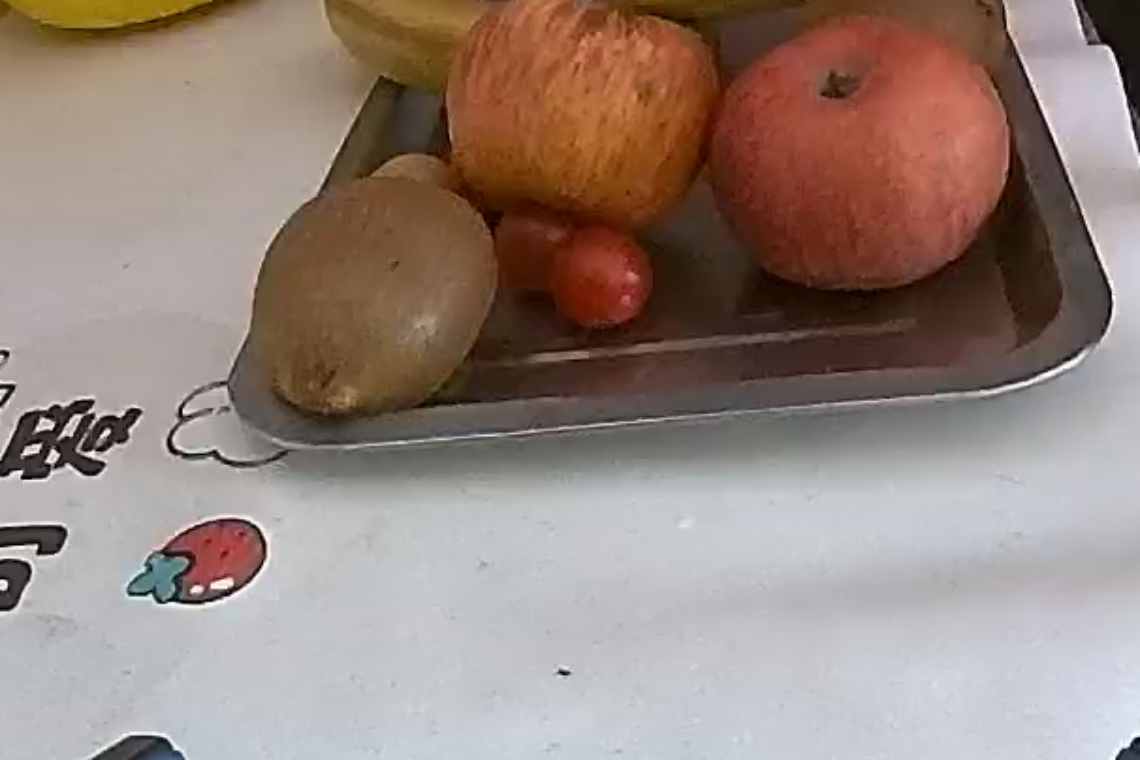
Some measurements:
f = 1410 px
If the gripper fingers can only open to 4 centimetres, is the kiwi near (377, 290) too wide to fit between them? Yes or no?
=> yes
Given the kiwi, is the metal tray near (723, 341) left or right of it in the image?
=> right
